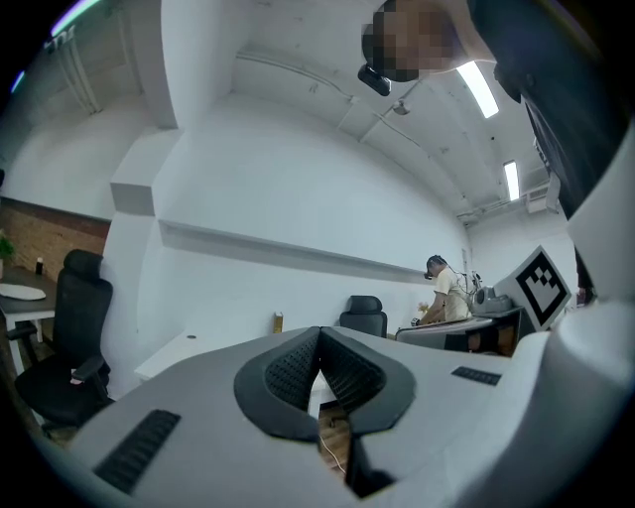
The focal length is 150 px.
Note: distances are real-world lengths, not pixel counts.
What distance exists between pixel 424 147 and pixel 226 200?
8.069 feet

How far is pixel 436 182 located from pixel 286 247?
9.291 ft

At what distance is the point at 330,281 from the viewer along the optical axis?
128.1 cm

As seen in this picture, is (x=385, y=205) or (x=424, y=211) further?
(x=424, y=211)

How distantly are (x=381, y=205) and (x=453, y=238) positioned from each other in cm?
237.5

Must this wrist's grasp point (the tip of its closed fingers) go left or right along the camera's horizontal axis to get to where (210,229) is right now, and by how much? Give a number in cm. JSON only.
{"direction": "left", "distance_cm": 70.2}

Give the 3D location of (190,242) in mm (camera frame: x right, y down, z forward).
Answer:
(-909, -76, 869)

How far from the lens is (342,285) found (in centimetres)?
132.3

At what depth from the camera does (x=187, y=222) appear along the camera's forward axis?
0.76 m

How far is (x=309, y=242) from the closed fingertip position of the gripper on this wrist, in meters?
1.00

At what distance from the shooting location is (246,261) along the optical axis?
3.360ft

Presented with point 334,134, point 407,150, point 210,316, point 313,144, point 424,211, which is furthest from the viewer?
point 424,211

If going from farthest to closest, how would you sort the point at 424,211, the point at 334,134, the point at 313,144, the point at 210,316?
the point at 424,211 → the point at 334,134 → the point at 313,144 → the point at 210,316

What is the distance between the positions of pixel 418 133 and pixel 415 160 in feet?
1.56

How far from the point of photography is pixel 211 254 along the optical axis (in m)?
0.93

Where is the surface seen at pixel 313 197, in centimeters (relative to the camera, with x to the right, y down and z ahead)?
(-4.5, -45.8, 119.1)

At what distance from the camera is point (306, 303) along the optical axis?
1.16 meters

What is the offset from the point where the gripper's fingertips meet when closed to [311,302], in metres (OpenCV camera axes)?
(-0.068, 0.343, 1.067)

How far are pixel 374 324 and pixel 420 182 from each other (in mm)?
2531

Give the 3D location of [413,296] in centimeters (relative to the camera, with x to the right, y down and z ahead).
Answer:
(123.9, 56.2, 173.1)

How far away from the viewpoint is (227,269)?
96.0 centimetres

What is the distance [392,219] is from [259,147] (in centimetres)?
154.3

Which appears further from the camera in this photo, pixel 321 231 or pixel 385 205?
pixel 385 205

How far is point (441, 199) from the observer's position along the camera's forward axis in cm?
254.7

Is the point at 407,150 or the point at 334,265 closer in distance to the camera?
the point at 334,265

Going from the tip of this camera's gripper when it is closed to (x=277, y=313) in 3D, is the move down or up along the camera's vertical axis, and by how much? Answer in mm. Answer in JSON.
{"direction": "down", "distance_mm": 385}

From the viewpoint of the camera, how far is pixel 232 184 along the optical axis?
923 millimetres
